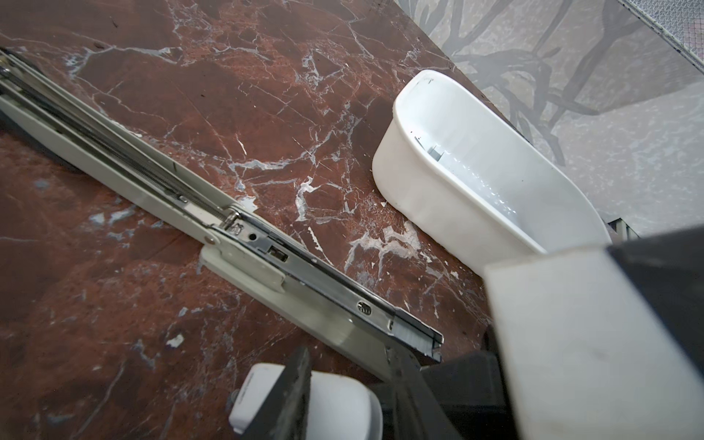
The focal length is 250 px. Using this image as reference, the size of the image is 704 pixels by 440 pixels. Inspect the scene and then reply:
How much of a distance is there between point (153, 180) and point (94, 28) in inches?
6.17

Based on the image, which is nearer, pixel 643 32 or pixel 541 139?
pixel 643 32

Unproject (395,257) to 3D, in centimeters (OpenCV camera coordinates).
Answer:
(3.7, 2.9, 20.2)

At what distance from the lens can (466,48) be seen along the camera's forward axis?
57.9 centimetres

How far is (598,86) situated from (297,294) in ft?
2.146

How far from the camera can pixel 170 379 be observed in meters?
0.111

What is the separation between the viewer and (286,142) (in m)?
0.211

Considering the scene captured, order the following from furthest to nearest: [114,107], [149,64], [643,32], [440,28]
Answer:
1. [440,28]
2. [643,32]
3. [149,64]
4. [114,107]

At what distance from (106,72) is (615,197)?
78.6 cm

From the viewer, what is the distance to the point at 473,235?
19.5cm

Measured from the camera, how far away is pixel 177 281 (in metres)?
0.130

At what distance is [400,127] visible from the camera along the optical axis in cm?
17.7

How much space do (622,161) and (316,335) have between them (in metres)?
0.666

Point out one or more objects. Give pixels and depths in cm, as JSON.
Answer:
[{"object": "white bin", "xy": [418, 198], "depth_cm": 19.9}, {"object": "short ribbed grey strip", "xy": [413, 340], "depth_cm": 13.8}]

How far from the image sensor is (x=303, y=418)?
0.082m

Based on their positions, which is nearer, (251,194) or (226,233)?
(226,233)

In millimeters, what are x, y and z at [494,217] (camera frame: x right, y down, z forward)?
(99, -1, 171)

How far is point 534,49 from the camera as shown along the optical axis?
0.504 m
